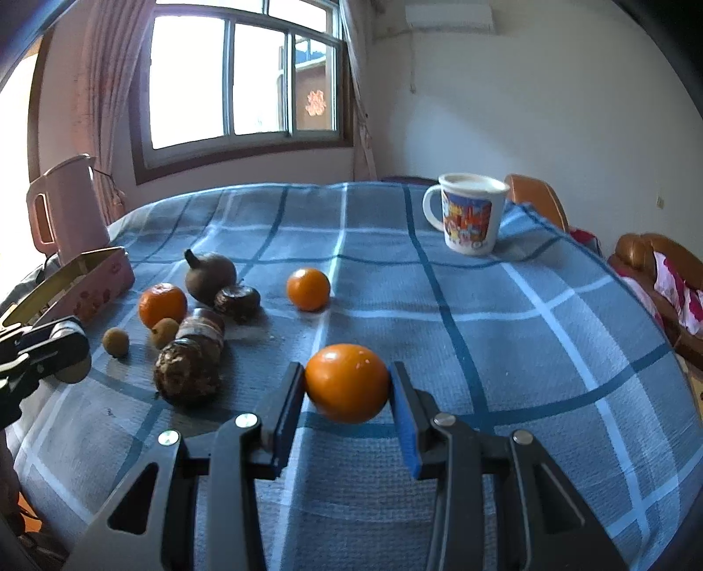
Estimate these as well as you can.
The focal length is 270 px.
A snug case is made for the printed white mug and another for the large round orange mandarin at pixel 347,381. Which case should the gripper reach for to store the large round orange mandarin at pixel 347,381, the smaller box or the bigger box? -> the smaller box
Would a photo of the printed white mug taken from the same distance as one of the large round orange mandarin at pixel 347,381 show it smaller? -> no
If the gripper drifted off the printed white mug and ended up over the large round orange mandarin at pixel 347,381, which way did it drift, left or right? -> left
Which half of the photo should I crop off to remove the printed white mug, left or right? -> right
